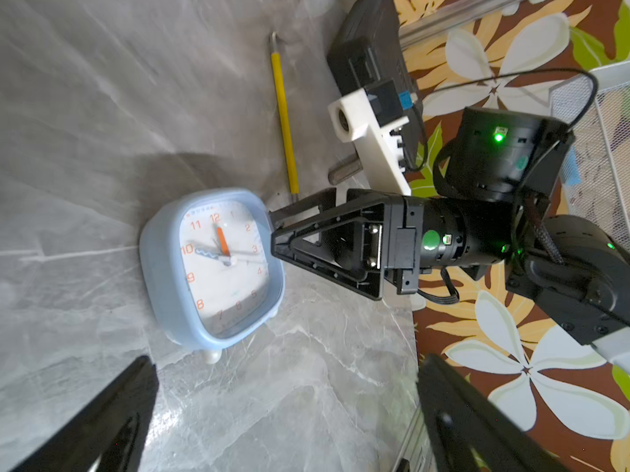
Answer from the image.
left or right to line up w/ the alarm seen at column 217, row 265? Tell me briefly. Answer: Pretty sure it's left.
After going 0.049 meters forward, am I still short of the alarm seen at column 217, row 265? (Y/N) Answer: Y.
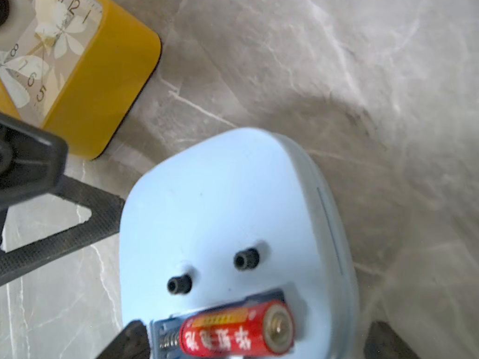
After going 0.01 meters forward, am I still short of the blue alarm seen at column 229, row 219? (Y/N) Answer: Y.
